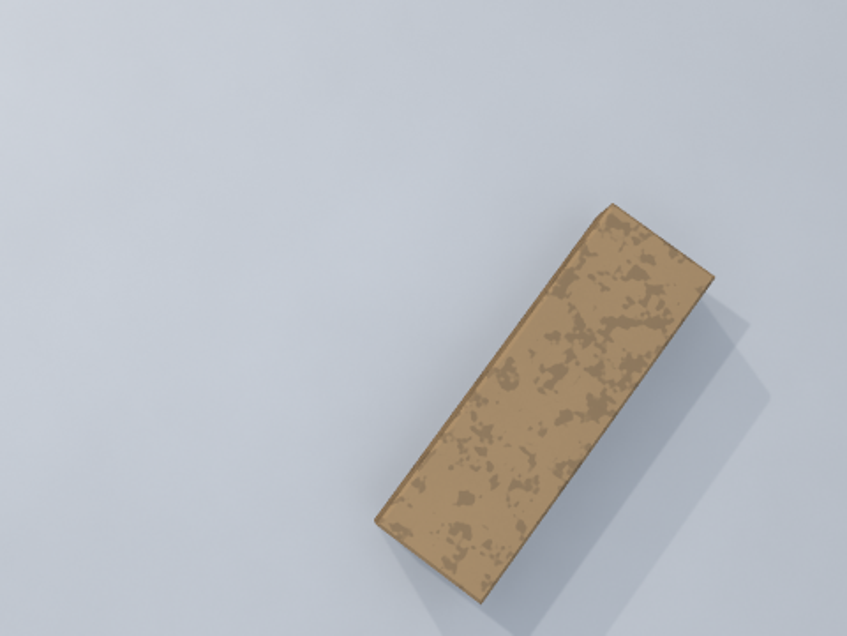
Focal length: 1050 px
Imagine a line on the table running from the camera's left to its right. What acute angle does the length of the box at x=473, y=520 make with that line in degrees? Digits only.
54
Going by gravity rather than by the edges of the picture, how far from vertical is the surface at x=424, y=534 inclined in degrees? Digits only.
90
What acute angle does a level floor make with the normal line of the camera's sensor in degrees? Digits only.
82
